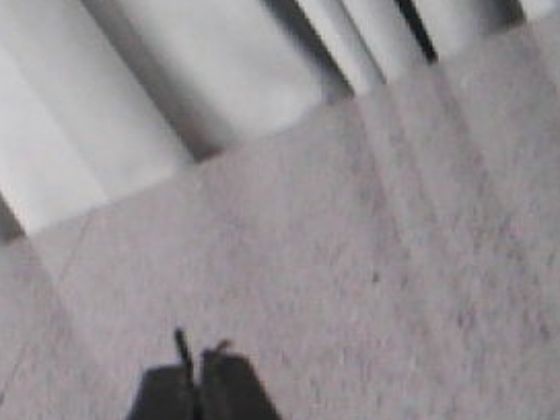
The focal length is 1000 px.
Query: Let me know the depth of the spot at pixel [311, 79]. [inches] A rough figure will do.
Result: 26 in from the camera.
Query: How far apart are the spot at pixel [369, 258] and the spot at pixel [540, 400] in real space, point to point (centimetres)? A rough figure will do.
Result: It comes to 14 cm.
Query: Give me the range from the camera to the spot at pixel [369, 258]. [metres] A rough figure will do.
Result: I'd say 0.42 m.
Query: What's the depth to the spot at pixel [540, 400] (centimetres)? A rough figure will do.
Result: About 29 cm from the camera.
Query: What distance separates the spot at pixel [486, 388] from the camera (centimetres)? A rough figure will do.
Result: Roughly 31 cm from the viewpoint.
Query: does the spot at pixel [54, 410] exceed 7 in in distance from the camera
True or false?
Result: true
